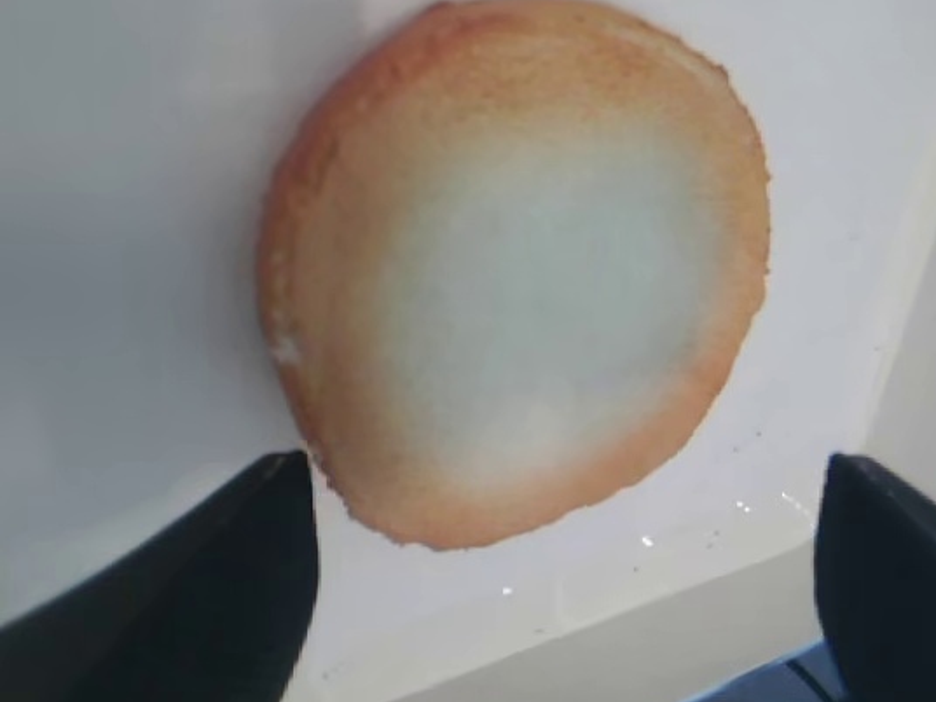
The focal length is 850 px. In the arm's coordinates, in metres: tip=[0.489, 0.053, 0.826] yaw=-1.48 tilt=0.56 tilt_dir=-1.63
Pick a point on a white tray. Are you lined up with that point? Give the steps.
White tray: pixel (172, 41)
Going straight down, the gripper lands at: (474, 392)
Error right in the picture ≈ -0.035 m
Error up in the picture ≈ 0.058 m
Picture right, in the arm's axes = (cos(yaw), sin(yaw)) = (cos(-1.48), sin(-1.48)) = (0.091, -0.996)
Picture up, in the arm's axes = (-sin(yaw), cos(yaw)) = (0.996, 0.091)
Move = error right * picture right + error up * picture up = -0.035 * (0.091, -0.996) + 0.058 * (0.996, 0.091) = (0.055, 0.040) m
Target = tip + move = (0.489, 0.053) + (0.055, 0.040) = (0.544, 0.093) m
Length of the move = sqrt(0.055^2 + 0.040^2) = 0.068 m
Lined up (within 0.02 m)? 0.068 >= 0.02, so no
